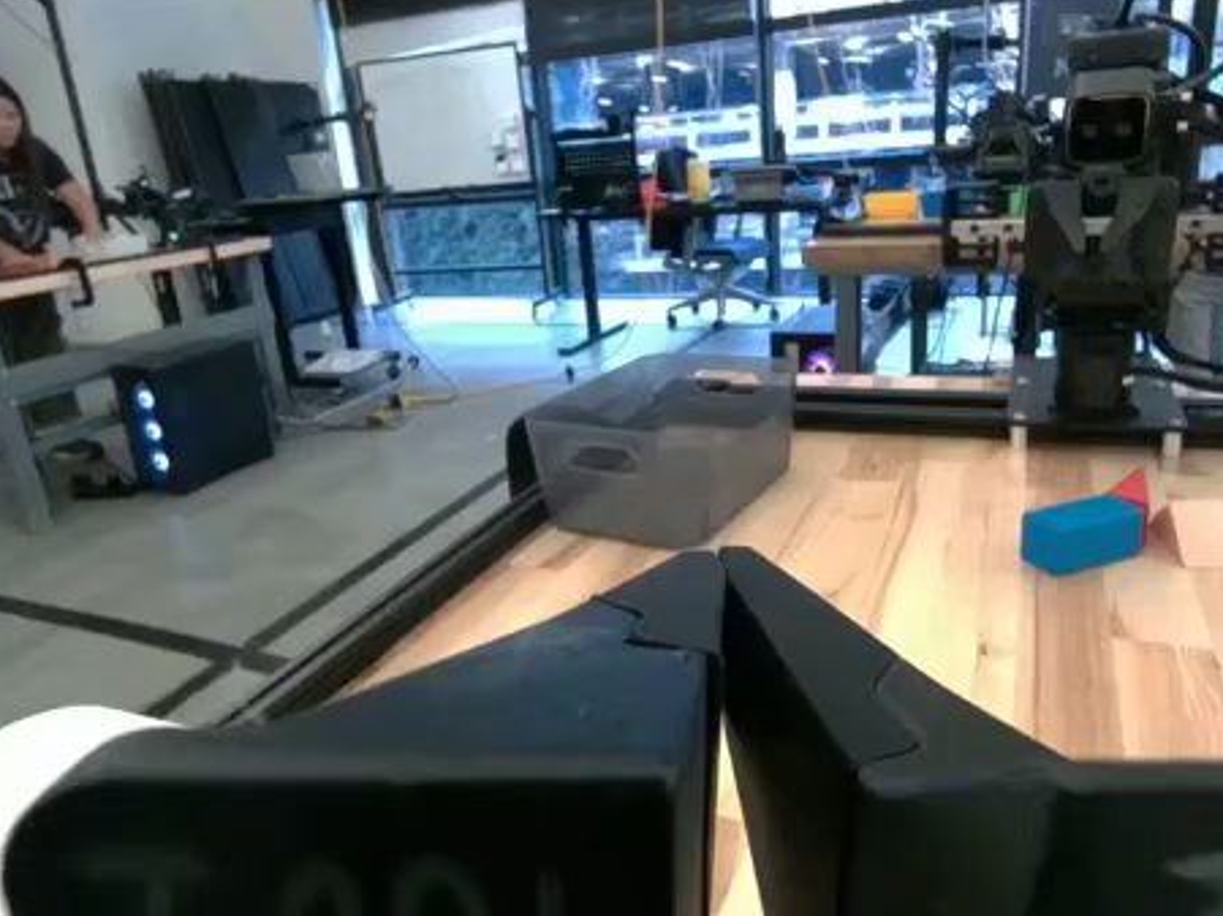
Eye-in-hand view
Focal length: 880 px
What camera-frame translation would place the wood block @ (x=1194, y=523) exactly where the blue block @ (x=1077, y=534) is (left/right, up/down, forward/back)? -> 89 mm to the left / 3 mm down / 33 mm back
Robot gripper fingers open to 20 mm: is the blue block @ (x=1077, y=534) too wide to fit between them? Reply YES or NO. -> YES
